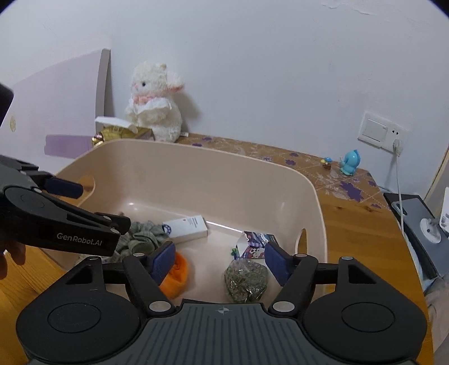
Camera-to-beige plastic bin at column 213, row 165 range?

10.6 in

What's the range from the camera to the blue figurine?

18.8 in

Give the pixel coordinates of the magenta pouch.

No magenta pouch in view

